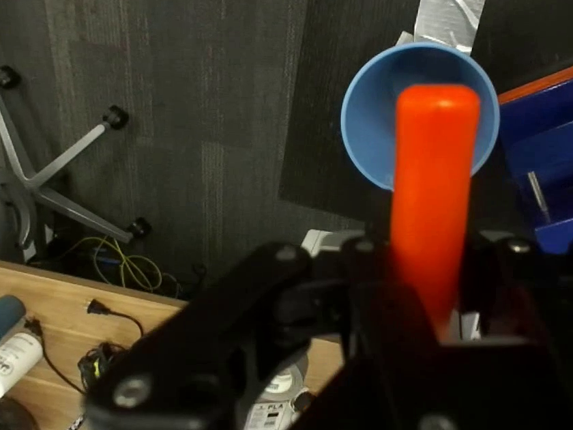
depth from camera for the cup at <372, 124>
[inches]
Approximately 12.9 inches.
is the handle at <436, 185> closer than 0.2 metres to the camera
Yes.
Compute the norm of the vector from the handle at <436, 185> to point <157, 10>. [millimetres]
About 1411 millimetres.
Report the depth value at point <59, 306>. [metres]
It's 1.046 metres away.
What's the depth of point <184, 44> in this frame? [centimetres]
Looks like 138.6 centimetres.
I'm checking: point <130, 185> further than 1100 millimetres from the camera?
Yes.
